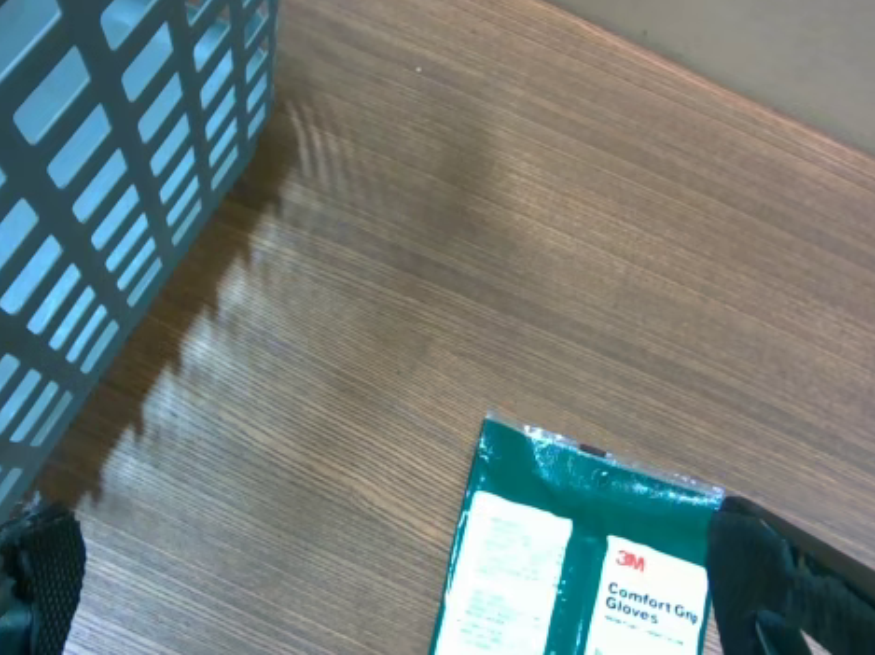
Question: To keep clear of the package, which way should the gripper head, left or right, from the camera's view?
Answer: Left.

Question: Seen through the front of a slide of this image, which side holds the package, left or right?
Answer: Right.

